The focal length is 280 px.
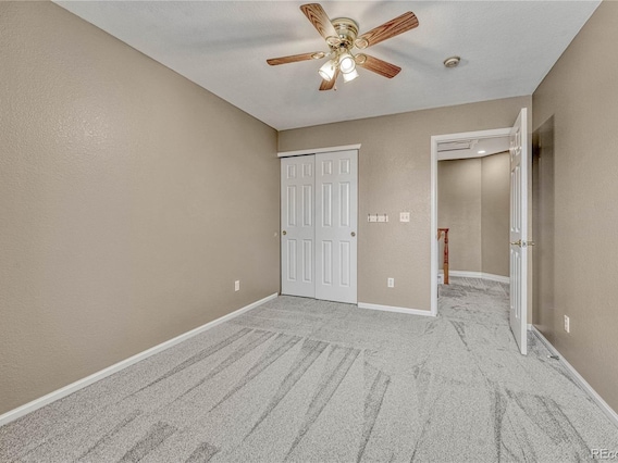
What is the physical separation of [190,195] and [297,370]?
1.89 metres

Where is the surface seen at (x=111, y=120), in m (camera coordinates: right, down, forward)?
(-1.44, -0.82, 2.08)

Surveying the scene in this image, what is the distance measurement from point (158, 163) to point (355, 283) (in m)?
2.67

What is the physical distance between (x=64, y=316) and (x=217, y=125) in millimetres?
2171

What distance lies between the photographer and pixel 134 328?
2.26 m

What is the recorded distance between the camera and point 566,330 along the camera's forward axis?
211 cm

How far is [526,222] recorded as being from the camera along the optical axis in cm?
231

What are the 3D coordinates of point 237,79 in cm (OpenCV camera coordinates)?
(-68, -145, 270)

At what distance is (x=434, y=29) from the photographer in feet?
6.39

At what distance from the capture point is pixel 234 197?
3.36m

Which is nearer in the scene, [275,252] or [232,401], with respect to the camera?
[232,401]

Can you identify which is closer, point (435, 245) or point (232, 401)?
point (232, 401)

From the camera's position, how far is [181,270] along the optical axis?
8.80 ft

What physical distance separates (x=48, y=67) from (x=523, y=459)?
11.0ft

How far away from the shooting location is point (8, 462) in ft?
4.43

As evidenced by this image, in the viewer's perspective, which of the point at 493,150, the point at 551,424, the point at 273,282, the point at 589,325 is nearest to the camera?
the point at 551,424

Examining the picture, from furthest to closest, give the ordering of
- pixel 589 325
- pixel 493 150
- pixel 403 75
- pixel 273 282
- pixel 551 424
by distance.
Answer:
pixel 493 150 → pixel 273 282 → pixel 403 75 → pixel 589 325 → pixel 551 424

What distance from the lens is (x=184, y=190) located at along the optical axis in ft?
8.89

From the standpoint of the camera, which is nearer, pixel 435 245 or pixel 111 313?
pixel 111 313

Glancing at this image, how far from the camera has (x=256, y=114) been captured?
3576 mm

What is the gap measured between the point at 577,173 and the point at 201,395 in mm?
2993

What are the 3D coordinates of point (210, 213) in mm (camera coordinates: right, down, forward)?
(-1046, -191, 3018)

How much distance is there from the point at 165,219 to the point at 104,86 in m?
1.07
